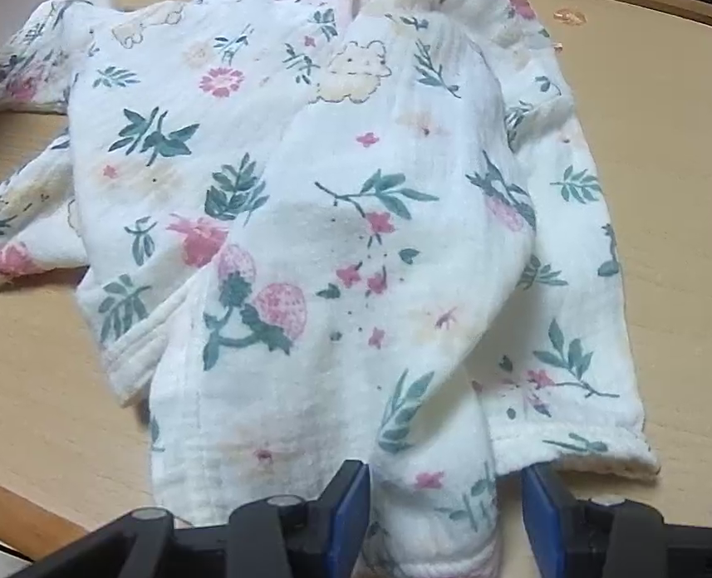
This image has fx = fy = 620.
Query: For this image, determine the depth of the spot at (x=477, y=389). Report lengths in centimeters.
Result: Close to 17.4 centimeters.
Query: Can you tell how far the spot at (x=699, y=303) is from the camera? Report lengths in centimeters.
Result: Maybe 20.7 centimeters.
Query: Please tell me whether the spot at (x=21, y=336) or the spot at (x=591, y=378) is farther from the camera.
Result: The spot at (x=21, y=336) is the farther one.
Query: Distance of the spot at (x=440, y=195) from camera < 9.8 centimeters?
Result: no
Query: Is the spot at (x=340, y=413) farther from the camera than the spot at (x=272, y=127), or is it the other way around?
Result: Farther: the spot at (x=272, y=127)
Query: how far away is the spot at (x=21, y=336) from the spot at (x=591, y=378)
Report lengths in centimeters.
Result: I get 21.7 centimeters.
